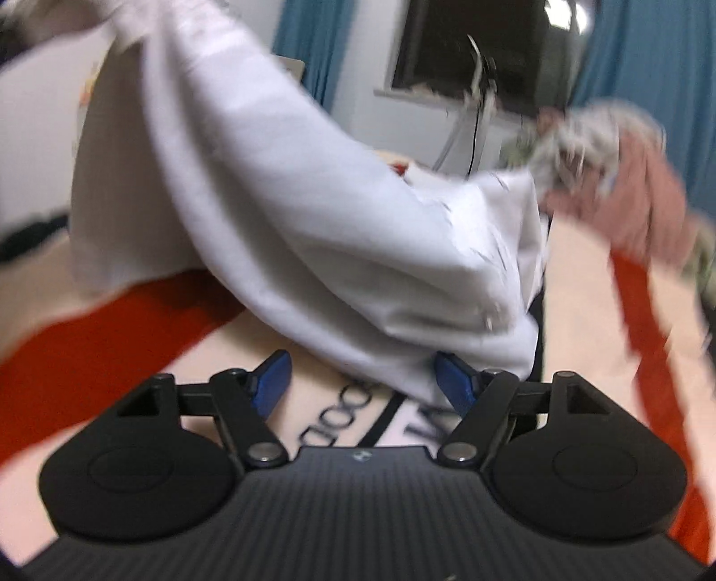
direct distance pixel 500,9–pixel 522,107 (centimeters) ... 59
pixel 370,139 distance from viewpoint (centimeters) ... 173
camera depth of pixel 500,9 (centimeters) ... 121
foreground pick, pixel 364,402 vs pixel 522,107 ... pixel 364,402
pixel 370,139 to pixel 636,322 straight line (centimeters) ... 167
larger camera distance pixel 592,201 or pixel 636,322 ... pixel 592,201
